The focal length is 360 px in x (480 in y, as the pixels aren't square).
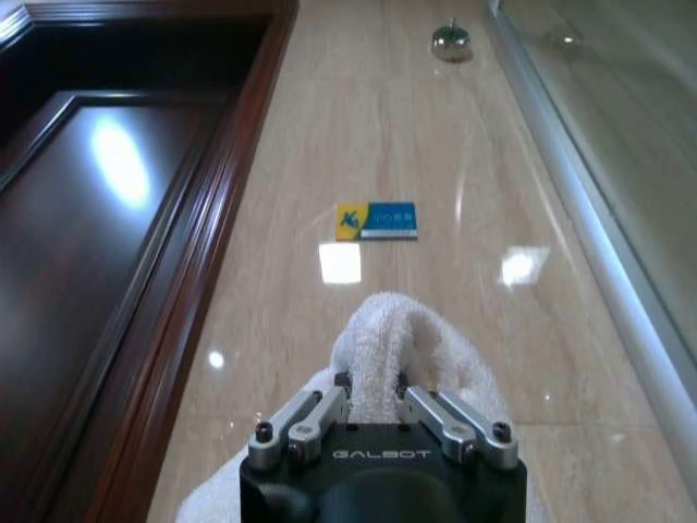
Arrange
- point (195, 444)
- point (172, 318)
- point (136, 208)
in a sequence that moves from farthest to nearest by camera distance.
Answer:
point (136, 208) → point (172, 318) → point (195, 444)

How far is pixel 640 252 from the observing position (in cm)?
43.6

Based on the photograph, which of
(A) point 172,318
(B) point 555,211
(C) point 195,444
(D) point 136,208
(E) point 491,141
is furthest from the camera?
(D) point 136,208

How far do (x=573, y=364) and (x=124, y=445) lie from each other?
1.638 ft

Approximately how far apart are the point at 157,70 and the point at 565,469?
1227 millimetres

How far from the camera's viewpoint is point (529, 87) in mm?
667

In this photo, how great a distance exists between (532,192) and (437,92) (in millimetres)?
281

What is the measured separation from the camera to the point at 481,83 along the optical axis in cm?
75.8

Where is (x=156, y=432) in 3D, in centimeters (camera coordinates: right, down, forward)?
(-20.3, 13.1, 36.8)

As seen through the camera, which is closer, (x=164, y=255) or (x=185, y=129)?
(x=164, y=255)

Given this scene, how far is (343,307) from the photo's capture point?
0.460 meters

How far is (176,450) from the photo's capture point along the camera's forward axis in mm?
371

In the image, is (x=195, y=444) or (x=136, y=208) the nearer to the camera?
(x=195, y=444)

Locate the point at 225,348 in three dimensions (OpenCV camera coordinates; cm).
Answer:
(-15.4, 7.8, 43.8)

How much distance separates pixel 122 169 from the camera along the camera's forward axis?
829 millimetres

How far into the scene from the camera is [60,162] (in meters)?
0.859

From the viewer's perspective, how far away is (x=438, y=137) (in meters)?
0.655

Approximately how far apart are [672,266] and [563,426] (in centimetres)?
19.7

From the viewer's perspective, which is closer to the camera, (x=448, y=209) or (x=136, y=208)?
(x=448, y=209)

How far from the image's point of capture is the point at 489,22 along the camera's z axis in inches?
35.00

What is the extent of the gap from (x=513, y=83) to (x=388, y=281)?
48.1cm

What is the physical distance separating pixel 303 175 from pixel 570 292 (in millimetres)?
422

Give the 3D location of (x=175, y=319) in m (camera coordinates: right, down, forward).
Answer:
(-0.217, 0.052, 0.441)
